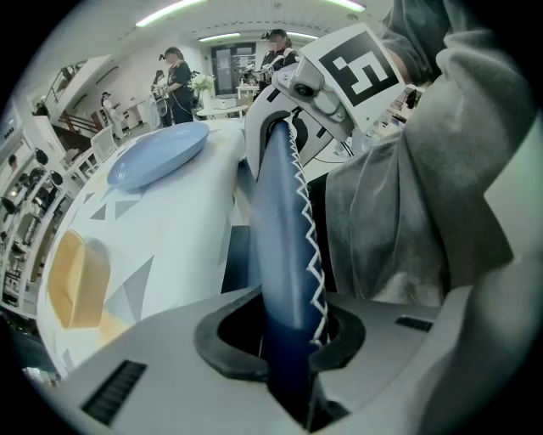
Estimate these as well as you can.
Which one is less deep in the scene, the spot at x=179, y=133 or the spot at x=312, y=116?

the spot at x=312, y=116

camera to the spot at x=186, y=240 distance pls
In centimetres, please. Round it.

13 centimeters

How far does the camera sit from the spot at x=317, y=139 (centimetres)? Round it.

13 centimeters

Depth to the spot at x=209, y=123, please. In centimetres, please. Round it.

33 centimeters

How far do you reckon the spot at x=317, y=139 is from the spot at x=312, y=116 (centimetres)? Round it.

3 centimeters

